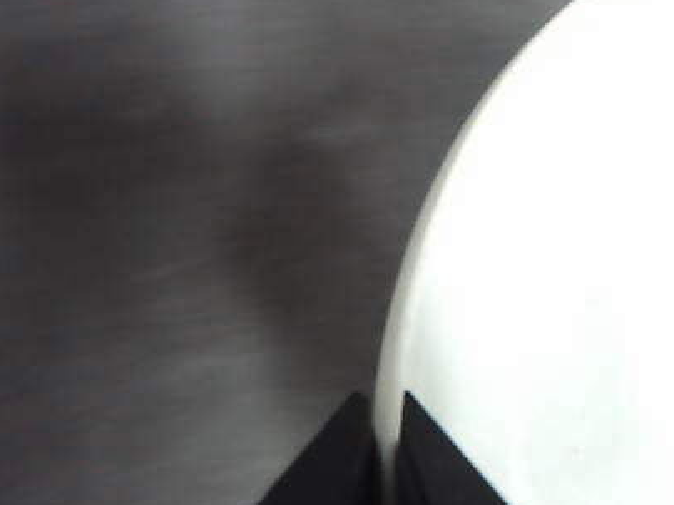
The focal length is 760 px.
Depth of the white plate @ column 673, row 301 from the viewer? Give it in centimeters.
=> I'd say 15.8 cm.
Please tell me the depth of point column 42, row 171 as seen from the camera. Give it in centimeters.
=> That's 27.4 cm.
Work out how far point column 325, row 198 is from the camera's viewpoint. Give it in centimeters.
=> 29.8 cm.
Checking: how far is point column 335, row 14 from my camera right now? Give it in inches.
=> Looks like 12.7 in.
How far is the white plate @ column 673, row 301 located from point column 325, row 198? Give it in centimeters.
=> About 16.3 cm, straight-line.
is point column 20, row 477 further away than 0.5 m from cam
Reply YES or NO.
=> NO
